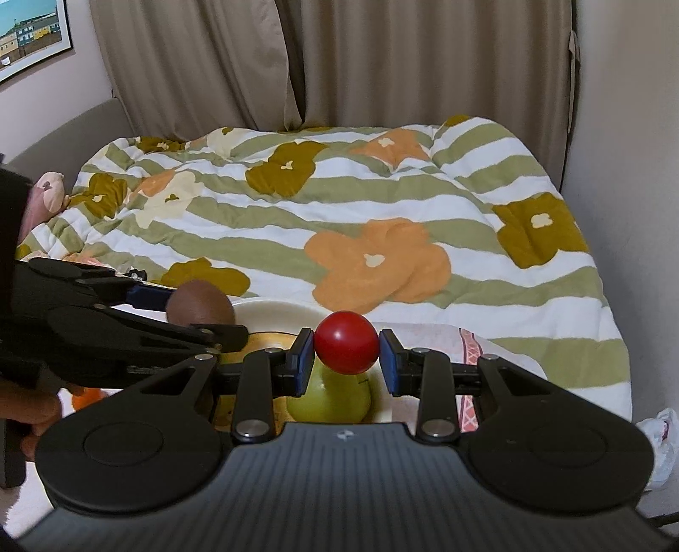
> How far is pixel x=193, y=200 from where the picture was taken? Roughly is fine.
about 84 centimeters
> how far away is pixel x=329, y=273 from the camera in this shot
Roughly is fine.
about 58 centimeters
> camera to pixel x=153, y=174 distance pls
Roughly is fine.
about 111 centimeters
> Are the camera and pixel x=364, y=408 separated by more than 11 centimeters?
yes
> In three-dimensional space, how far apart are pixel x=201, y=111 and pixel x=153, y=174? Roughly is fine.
about 41 centimeters
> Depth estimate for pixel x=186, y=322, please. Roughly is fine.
about 19 centimeters
